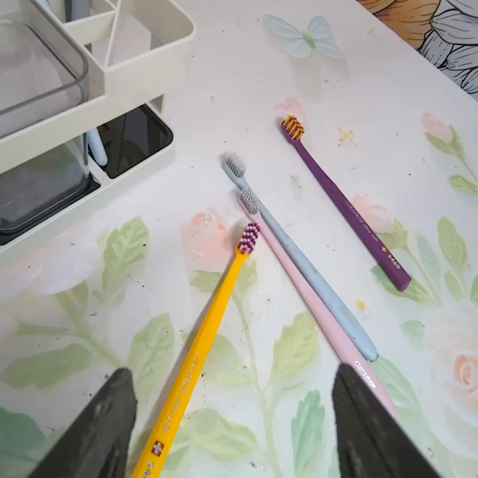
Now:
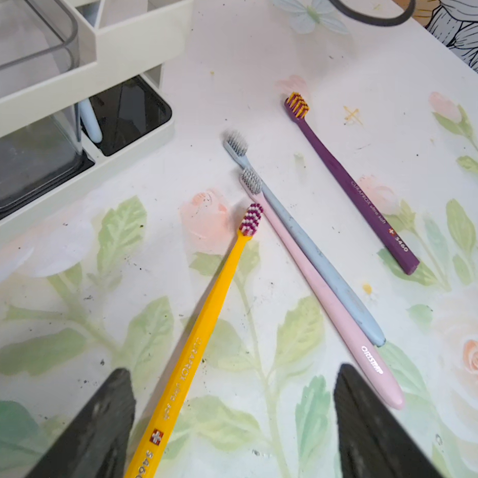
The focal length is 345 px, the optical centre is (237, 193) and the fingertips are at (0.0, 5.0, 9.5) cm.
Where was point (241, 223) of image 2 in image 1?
[239, 242]
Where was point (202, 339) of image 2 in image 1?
[202, 354]
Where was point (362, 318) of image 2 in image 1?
[356, 334]
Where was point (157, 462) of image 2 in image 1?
[158, 472]
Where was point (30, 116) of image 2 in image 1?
[44, 146]
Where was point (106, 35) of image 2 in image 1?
[114, 72]
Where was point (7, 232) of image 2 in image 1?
[18, 252]
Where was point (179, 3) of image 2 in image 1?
[181, 40]
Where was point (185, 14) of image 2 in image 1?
[187, 48]
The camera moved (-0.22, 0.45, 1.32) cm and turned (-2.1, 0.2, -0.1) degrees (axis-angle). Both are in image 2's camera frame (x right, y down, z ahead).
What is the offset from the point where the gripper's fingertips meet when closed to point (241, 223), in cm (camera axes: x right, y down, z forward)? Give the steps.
In image 1: (239, 242)
Lens distortion: small
Without the rotation = (239, 242) rotated by (2.1, -0.2, 0.1) degrees = (238, 229)
Disparity in y = 229 - 223 = 6 px, too small to triangulate
Depth ~ 24.6 cm
Right of the camera = (x - centre x) * depth / focal length = (241 - 237) * 24.6 / 345 = 0.3 cm
Down from the camera = (y - centre y) * depth / focal length = (223 - 193) * 24.6 / 345 = 2.1 cm
Offset = (right, down, depth) - fingertips = (0.3, 2.1, 24.6) - (0.0, 5.0, 9.5) = (0.3, -2.9, 15.1) cm
Between the fingers? no
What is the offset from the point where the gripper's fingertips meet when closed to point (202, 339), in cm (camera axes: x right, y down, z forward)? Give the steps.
In image 1: (202, 354)
Lens distortion: small
Without the rotation = (202, 354) rotated by (2.1, -0.2, 0.1) degrees = (201, 339)
Disparity in x = 201 - 202 = -1 px, too small to triangulate
Depth ~ 20.7 cm
Right of the camera ~ -2.1 cm
Down from the camera ~ 8.2 cm
Offset = (right, down, depth) - fingertips = (-2.1, 8.2, 20.7) - (0.0, 5.0, 9.5) = (-2.1, 3.2, 11.2) cm
Between the fingers? no
